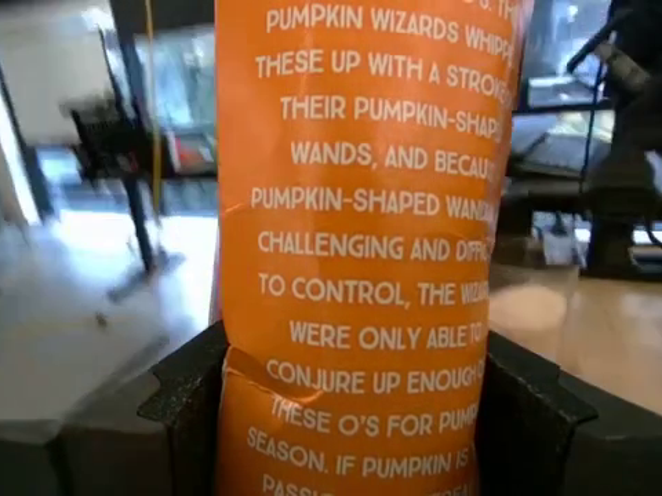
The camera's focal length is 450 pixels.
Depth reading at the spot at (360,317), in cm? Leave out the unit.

6.6

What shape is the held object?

Tall and cylindrical

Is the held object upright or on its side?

Upright

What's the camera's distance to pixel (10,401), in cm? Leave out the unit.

173.3

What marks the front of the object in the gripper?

It is covered in lines of white capital-letter text on an orange background.

